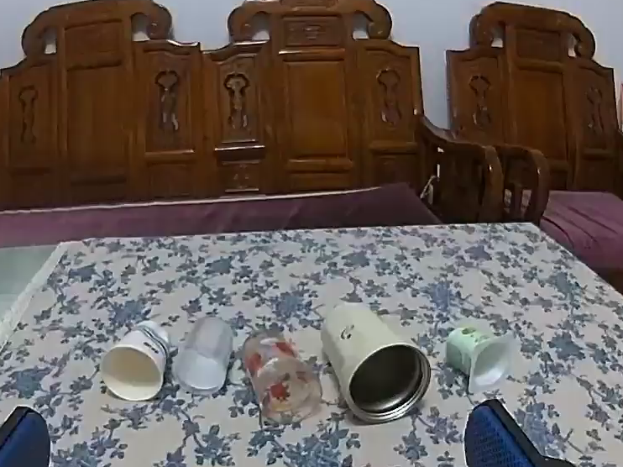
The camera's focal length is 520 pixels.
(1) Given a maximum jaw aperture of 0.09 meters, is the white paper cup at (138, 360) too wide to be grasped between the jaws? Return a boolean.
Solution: false
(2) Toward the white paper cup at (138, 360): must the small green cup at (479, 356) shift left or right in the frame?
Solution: left
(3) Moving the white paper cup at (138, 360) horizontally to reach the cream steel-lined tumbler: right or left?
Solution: right
